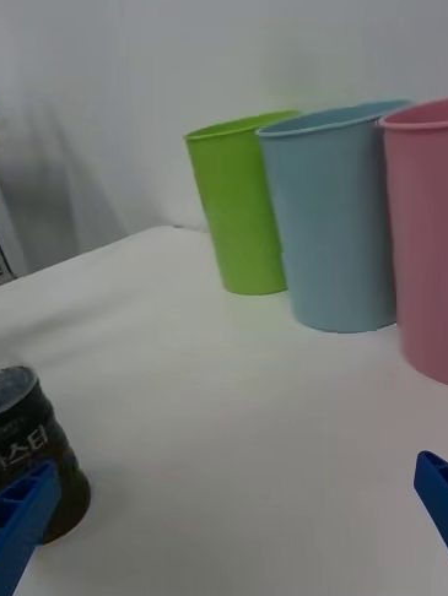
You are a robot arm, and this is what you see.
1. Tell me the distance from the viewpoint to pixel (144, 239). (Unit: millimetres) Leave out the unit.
1108
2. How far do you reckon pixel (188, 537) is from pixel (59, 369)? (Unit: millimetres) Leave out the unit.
342
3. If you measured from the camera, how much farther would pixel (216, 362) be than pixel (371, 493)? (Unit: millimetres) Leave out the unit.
213
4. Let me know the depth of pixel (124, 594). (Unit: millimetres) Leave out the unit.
296
